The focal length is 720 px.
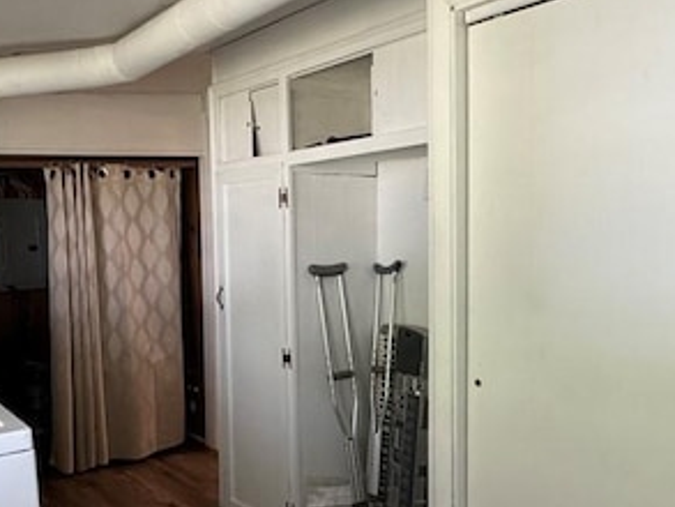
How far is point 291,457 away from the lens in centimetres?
312

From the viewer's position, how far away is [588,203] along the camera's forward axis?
1708mm

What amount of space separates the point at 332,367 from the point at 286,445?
1.33 feet

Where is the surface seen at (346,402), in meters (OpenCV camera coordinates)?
(0.03, 0.68, 3.26)

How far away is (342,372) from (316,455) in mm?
388

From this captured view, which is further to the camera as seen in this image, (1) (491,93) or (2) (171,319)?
(2) (171,319)

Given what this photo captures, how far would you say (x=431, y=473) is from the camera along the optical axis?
2066mm

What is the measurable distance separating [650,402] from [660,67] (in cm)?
70

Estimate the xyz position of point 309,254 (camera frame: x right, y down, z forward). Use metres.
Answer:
(-0.13, 0.01, 3.14)

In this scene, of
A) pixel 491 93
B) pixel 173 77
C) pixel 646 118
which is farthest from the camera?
pixel 173 77

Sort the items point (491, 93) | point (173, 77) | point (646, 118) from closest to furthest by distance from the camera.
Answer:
point (646, 118)
point (491, 93)
point (173, 77)

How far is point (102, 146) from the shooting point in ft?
13.7

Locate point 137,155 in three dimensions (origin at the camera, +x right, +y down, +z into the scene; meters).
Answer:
(-1.22, -0.58, 4.28)

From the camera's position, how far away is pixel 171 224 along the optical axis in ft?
14.8

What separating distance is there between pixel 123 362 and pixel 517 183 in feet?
10.5

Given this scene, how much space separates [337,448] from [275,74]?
166 centimetres

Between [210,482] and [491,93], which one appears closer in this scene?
[491,93]

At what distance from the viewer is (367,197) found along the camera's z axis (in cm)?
333

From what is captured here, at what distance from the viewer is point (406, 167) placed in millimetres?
3223

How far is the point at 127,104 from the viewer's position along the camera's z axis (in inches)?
168

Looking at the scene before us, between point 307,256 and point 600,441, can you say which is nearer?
point 600,441

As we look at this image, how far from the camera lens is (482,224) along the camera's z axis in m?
1.94

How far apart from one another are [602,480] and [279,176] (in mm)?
1838
